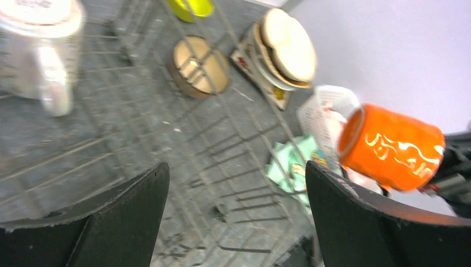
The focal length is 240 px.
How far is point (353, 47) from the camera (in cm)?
79.3
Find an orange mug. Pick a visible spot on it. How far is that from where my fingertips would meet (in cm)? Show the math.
Where the fingertips would meet: at (236, 164), depth: about 14.9 cm
Orange mug: at (391, 146), depth: about 26.0 cm
Ahead = object depth - fingertip depth = 26.0 - 14.9 = 11.1 cm
Right of the fingertips: about 16.9 cm
Down from the fingertips: about -0.6 cm
Distance = sqrt(ahead^2 + right^2 + down^2) = sqrt(11.1^2 + 16.9^2 + (-0.6)^2) = 20.2 cm
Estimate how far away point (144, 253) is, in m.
0.107
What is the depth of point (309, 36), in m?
0.887
